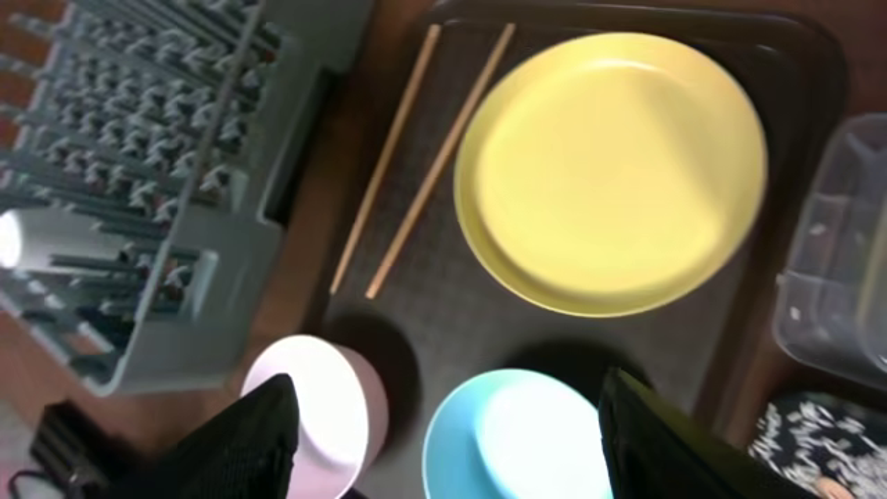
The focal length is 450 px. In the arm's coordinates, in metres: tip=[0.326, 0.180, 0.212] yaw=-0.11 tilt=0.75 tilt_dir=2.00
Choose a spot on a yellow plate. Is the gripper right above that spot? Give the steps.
Yellow plate: at (611, 164)
Spot straight below the gripper: (586, 362)
Offset right in the picture: about 0.023 m
Offset up in the picture: about 0.128 m
Picture right, in the arm's axes = (cos(yaw), sin(yaw)) = (cos(-0.11), sin(-0.11)) = (0.994, -0.110)
Picture up, in the arm's axes = (-sin(yaw), cos(yaw)) = (0.110, 0.994)
Move = offset right * picture right + offset up * picture up = 0.023 * (0.994, -0.110) + 0.128 * (0.110, 0.994) = (0.037, 0.125) m
Goal = tip + move = (0.326, 0.180) + (0.037, 0.125) = (0.363, 0.305) m
Distance to move = sqrt(0.037^2 + 0.125^2) = 0.130 m
Lined up (within 0.02 m)? 0.130 >= 0.02, so no
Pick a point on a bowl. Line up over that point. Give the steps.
Bowl: at (337, 383)
Spot straight below the gripper: (586, 362)
Offset right in the picture: about -0.190 m
Offset up in the picture: about -0.022 m
Picture right, in the arm's axes = (cos(yaw), sin(yaw)) = (cos(-0.11), sin(-0.11)) = (0.994, -0.110)
Picture up, in the arm's axes = (-sin(yaw), cos(yaw)) = (0.110, 0.994)
Move = offset right * picture right + offset up * picture up = -0.190 * (0.994, -0.110) + (-0.022) * (0.110, 0.994) = (-0.191, -0.001) m
Goal = tip + move = (0.326, 0.180) + (-0.191, -0.001) = (0.135, 0.179) m
Distance to move = sqrt((-0.191)^2 + (-0.001)^2) = 0.191 m
Lined up before the move (within 0.02 m)? 0.191 >= 0.02, so no
